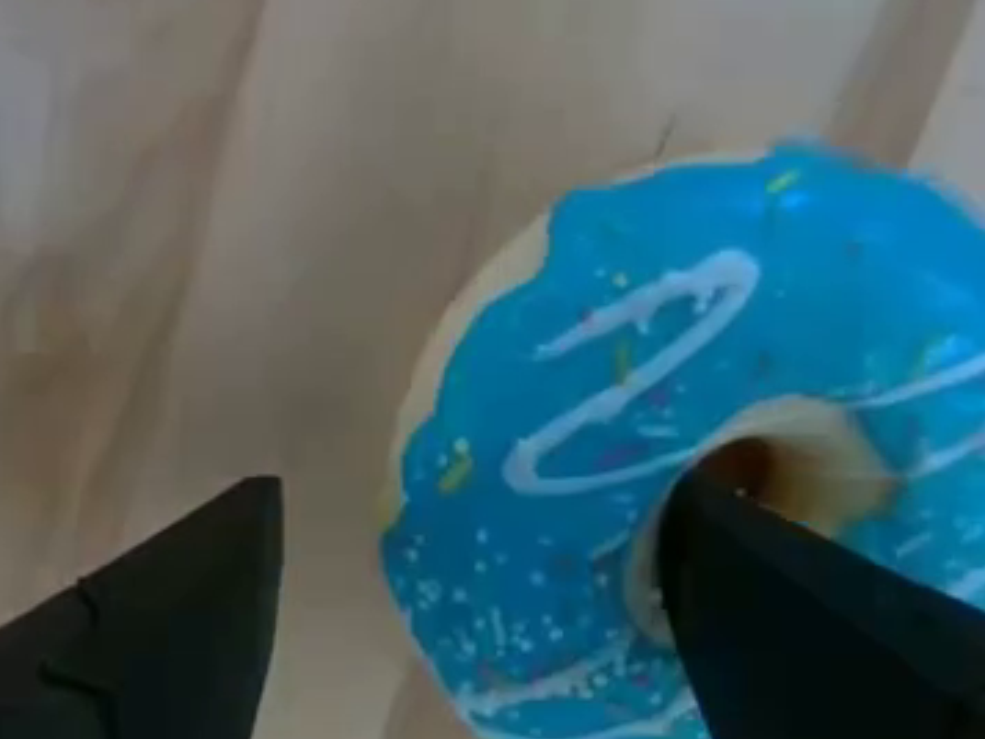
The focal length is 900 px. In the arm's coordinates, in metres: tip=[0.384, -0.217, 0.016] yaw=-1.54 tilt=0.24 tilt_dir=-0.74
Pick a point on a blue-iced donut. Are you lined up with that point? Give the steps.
Blue-iced donut: at (762, 453)
Spot straight below the gripper: (478, 522)
Gap right in the picture ≈ 0.032 m
Gap up in the picture ≈ 0.010 m
Picture right, in the arm's axes = (cos(yaw), sin(yaw)) = (cos(-1.54), sin(-1.54)) = (0.031, -1.000)
Picture up, in the arm's axes = (-sin(yaw), cos(yaw)) = (1.000, 0.031)
Move = gap right × picture right + gap up × picture up = 0.032 × (0.031, -1.000) + 0.010 × (1.000, 0.031) = (0.011, -0.032) m
Goal = tip + move = (0.384, -0.217) + (0.011, -0.032) = (0.395, -0.249) m
Length of the move = √(0.011² + (-0.032)²) = 0.034 m
Lined up (within 0.02 m)? 0.034 ≥ 0.02, so no
